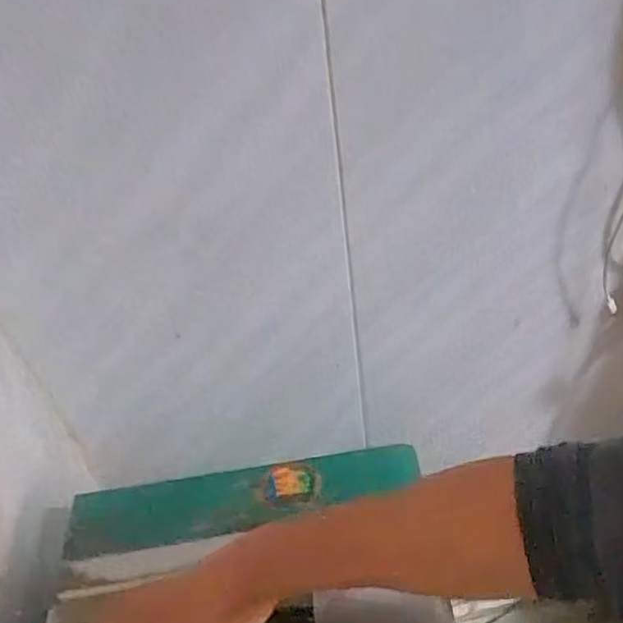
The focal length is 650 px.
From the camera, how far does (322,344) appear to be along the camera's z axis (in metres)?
0.765

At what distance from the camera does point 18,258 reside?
0.635 m

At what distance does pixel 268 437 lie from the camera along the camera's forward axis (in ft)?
2.701

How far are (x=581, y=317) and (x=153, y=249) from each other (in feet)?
1.526

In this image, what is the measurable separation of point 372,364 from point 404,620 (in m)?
0.346

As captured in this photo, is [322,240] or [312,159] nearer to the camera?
[312,159]

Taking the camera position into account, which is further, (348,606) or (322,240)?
(322,240)

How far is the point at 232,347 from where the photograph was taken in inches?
29.32

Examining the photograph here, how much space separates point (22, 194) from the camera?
1.969 feet

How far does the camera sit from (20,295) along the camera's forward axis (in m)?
0.656

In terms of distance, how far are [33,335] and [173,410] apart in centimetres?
16.1

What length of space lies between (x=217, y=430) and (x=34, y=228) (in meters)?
0.294

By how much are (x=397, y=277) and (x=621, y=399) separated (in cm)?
40.8

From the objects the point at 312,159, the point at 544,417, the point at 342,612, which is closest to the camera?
the point at 342,612

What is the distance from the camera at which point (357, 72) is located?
1.893 ft

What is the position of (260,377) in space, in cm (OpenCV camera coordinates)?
(-5.2, 7.8, 77.4)

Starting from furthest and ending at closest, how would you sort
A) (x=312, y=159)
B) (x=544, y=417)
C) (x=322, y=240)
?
(x=544, y=417), (x=322, y=240), (x=312, y=159)

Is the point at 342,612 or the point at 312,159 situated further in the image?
the point at 312,159

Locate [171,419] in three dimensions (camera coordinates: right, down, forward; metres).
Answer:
(-0.147, 0.124, 0.776)

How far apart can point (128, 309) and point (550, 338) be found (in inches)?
18.34

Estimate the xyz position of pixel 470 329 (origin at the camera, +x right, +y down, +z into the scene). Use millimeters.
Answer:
(187, 21, 744)

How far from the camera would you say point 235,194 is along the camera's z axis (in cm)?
62.4

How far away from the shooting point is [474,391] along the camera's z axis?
0.829 metres
